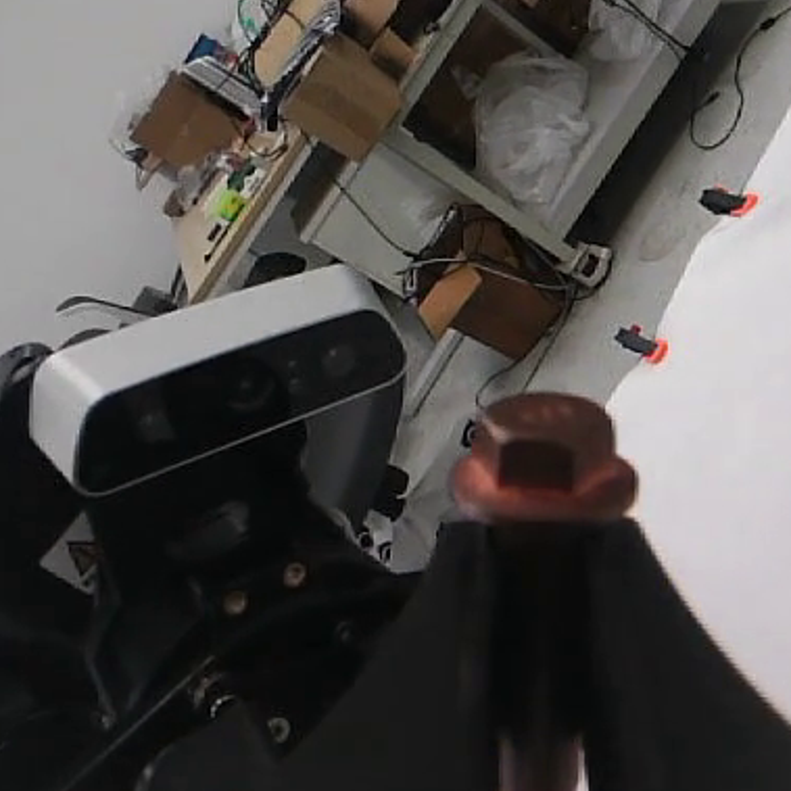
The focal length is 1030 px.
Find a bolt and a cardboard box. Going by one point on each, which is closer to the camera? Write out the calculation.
Bolt: at (543, 466), depth ≈ 10.5 cm
Cardboard box: at (184, 124), depth ≈ 313.0 cm
Depths: 10.5 < 313.0
Closer: bolt
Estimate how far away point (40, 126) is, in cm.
331.8
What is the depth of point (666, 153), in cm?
244.2
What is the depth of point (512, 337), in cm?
246.3
